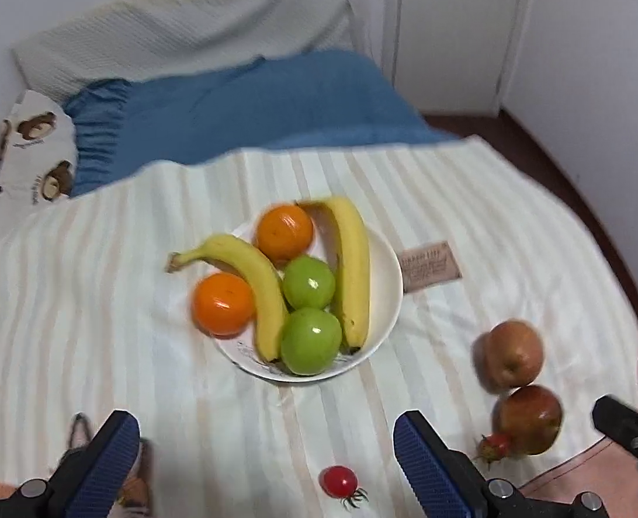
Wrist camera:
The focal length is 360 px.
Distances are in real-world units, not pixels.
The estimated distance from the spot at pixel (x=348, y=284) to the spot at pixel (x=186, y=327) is 16 centimeters.
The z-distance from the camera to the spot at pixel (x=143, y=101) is 114 centimeters.
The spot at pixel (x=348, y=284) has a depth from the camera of 33 centimeters.
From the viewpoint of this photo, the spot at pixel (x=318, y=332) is 29 centimeters away.
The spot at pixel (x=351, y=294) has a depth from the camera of 32 centimeters.
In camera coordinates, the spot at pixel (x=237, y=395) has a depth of 29 centimeters.
